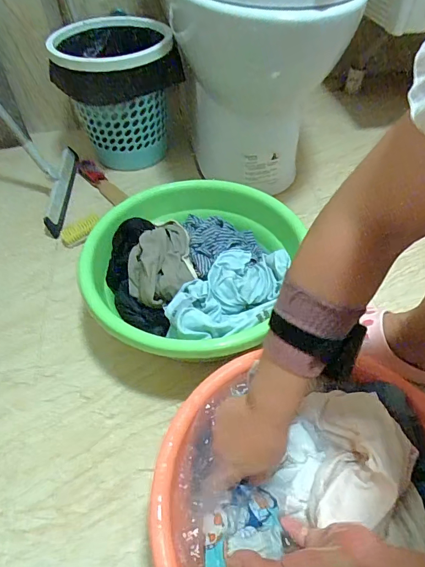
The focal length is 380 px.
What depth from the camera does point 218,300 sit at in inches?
22.89

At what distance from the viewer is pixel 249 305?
1.934ft

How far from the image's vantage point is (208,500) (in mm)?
410

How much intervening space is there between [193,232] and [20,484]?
1.469 ft

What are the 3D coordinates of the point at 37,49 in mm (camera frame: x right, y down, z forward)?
(-451, -601, 979)

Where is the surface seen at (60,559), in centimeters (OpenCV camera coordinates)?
(-18.1, 32.8, 45.3)

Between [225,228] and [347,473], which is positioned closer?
[347,473]

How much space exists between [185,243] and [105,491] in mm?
378

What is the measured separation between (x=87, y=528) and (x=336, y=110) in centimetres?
111.7

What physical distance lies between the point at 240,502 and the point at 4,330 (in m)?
0.493

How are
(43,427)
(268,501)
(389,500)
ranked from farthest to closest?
1. (43,427)
2. (268,501)
3. (389,500)

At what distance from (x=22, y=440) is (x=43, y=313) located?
0.722 ft

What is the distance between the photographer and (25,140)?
80.3 cm

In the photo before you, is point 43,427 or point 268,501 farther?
point 43,427

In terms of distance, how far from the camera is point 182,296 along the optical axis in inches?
22.24

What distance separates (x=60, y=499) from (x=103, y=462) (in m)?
0.066

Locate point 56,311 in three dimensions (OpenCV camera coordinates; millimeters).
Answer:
(-280, 50, 681)

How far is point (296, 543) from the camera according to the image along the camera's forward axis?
368 millimetres

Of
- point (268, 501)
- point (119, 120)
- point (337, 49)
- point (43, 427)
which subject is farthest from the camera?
point (119, 120)

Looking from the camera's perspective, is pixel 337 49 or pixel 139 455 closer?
pixel 139 455

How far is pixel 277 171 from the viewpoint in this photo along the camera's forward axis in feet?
2.780

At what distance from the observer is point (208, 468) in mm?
428

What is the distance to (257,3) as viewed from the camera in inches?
20.47
